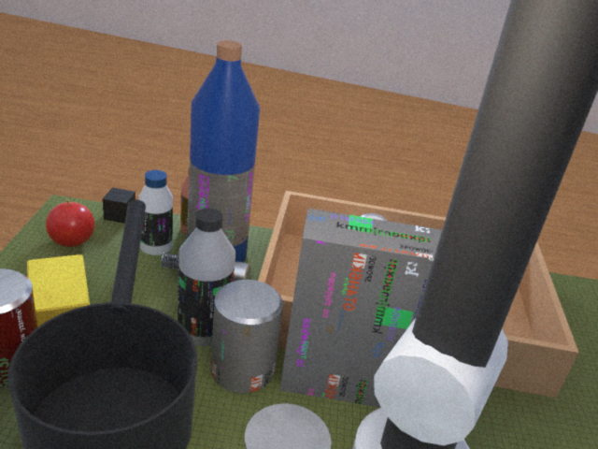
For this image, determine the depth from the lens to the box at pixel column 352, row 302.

Maybe 623 millimetres.

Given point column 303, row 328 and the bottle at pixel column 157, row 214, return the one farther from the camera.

The more distant is the bottle at pixel column 157, row 214.

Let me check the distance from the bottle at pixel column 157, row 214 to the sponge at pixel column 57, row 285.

166 millimetres

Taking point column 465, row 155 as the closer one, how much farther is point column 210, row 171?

343 millimetres, approximately.

